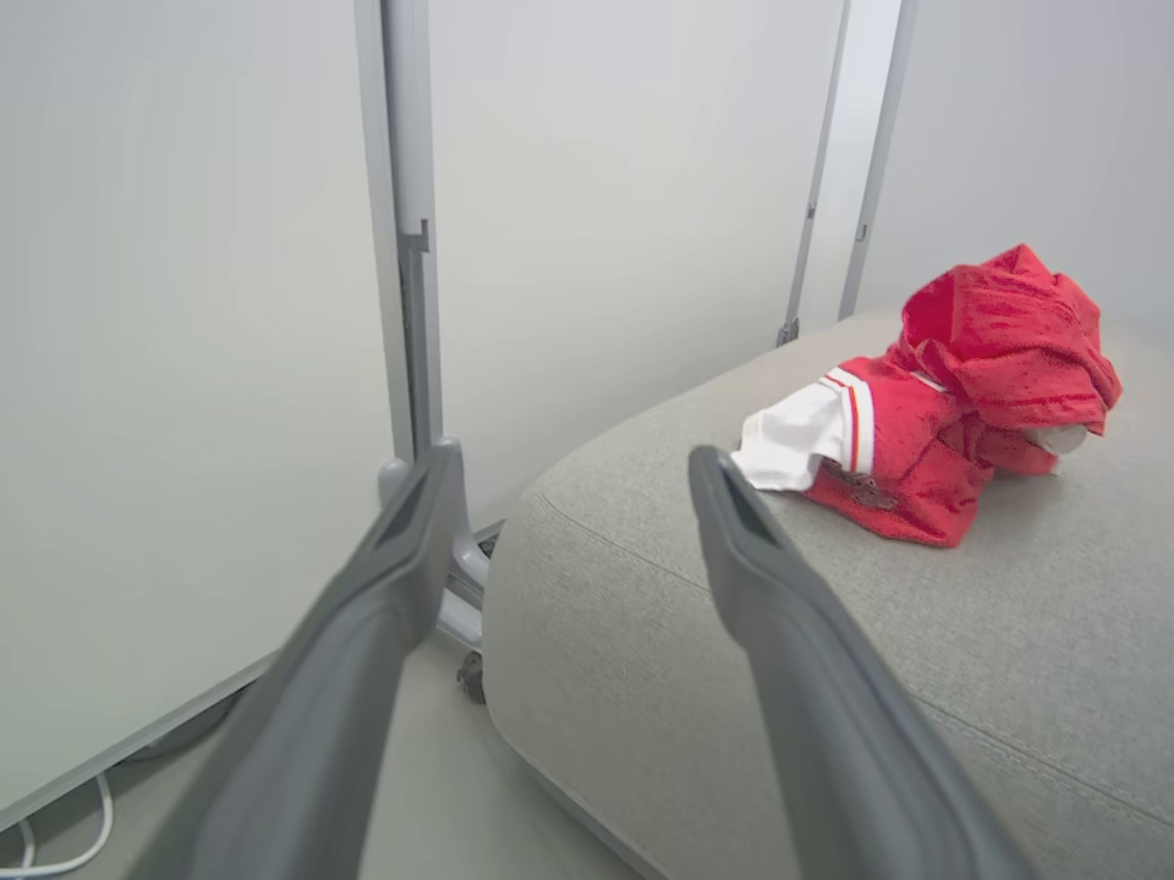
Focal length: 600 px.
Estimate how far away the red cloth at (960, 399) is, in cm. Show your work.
True size ≈ 19.9 cm
Opposite edges: (825, 504), (1090, 299)
Apparent size = √((1090 − 825)² + (504 − 299)²) = 335 px
Depth = focal length × true size / apparent size = 600 × 19.9 / 335 = 35.6 cm
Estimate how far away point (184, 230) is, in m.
0.456
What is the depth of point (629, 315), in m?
0.967
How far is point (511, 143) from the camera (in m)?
0.682
